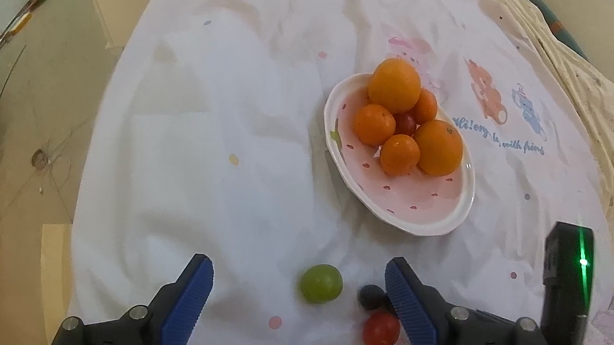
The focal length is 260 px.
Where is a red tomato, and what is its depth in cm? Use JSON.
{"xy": [383, 327], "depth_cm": 18.4}
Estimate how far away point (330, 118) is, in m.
0.244
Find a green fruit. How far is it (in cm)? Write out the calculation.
Position in the image: (321, 282)
Endpoints: (302, 293), (340, 274)
Apparent span = √((340 - 302)² + (293 - 274)²) = 42 px
Real span ≈ 3.2 cm
Depth = focal length × real span / apparent span = 260 × 3.2 / 42 = 19.8 cm
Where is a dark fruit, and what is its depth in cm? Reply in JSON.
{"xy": [371, 296], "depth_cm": 20.5}
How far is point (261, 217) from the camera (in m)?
0.200
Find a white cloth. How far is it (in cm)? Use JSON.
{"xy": [207, 155], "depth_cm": 19.4}
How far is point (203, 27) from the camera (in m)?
0.240
